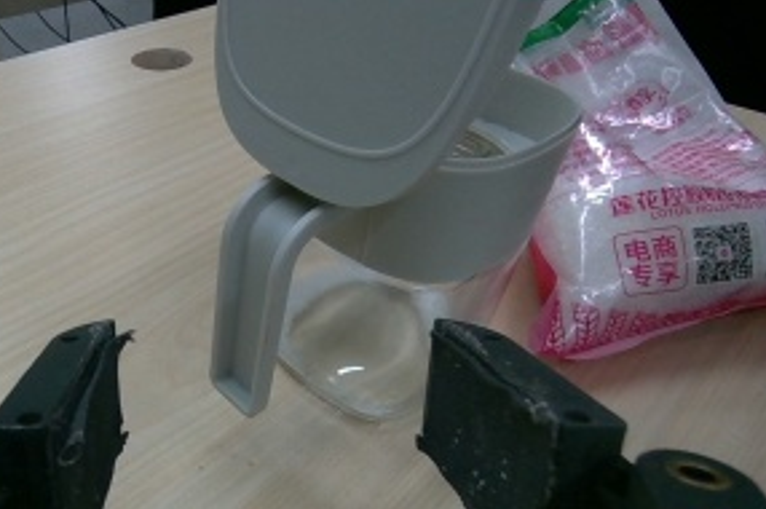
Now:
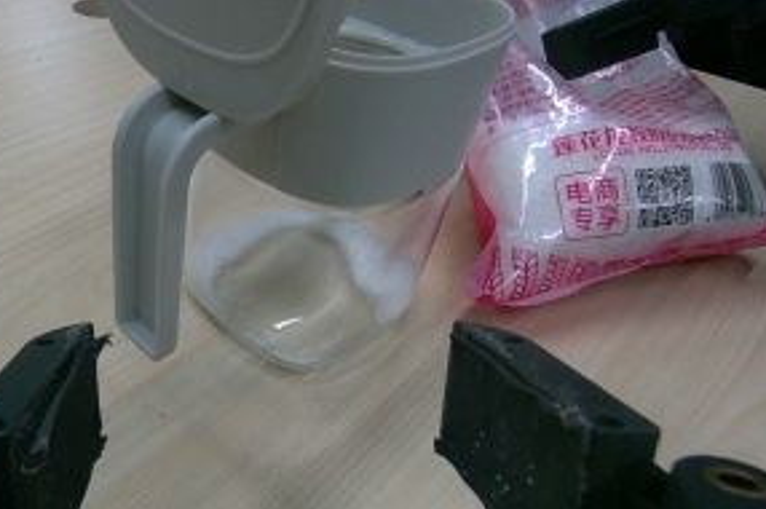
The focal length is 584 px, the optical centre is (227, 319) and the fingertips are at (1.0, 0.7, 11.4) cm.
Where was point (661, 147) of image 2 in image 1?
[717, 206]
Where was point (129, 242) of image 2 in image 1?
[232, 314]
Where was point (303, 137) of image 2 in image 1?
[395, 224]
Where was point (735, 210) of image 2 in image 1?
out of view
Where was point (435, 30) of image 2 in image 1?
[521, 120]
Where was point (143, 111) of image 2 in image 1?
[253, 200]
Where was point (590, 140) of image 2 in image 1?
[647, 200]
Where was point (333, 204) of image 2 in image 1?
[415, 280]
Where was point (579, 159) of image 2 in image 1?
[637, 218]
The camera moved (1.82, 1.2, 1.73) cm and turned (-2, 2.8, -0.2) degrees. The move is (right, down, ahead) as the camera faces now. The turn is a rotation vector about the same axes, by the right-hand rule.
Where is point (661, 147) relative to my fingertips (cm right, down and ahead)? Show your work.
Match in image 1: (717, 206)
Lens distortion: small
With the camera's turn undone = (717, 206) rotated by (2, -2.8, 0.2) degrees = (674, 191)
Disparity in y = 191 - 147 = 44 px
Pixels from centre = 191 - 319 = -128 px
Depth = (focal length · move down - pixels from centre · move ahead) / disparity = (584 · 1.2 - (-128) · 1.73) / 44 = (700.8 - (-221.44)) / 44 = 922.24 / 44 = 21.0 cm
Right of the camera ≈ 15.8 cm
Down from the camera ≈ -6.2 cm
From the fingertips = (right, down, depth) - fingertips = (15.8, -6.2, 21.0) - (1.0, 0.7, 11.4) = (14.8, -6.9, 9.6) cm
Is that point where the fingertips would close? no
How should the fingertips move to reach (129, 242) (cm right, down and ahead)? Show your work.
Match in image 1: (232, 314)
Lens distortion: small
With the camera's turn undone = (232, 314) rotated by (2, -2.8, 0.2) degrees = (203, 294)
Disparity in x = 203 - 129 = 74 px
Pixels from centre = 203 - 227 = -24 px
Depth = (focal length · move right - pixels from centre · move ahead) / disparity = (584 · 1.82 - (-24) · 1.73) / 74 = (1062.88 - (-41.52)) / 74 = 1104.4 / 74 = 14.9 cm
Right of the camera = (x - centre x) · depth / focal length = (129 - 227) · 14.9 / 584 = -2.5 cm
Down from the camera = (y - centre y) · depth / focal length = (242 - 319) · 14.9 / 584 = -2.0 cm
From the fingertips = (right, down, depth) - fingertips = (-2.5, -2.0, 14.9) - (1.0, 0.7, 11.4) = (-3.5, -2.7, 3.5) cm
Is that point where the fingertips would close? no
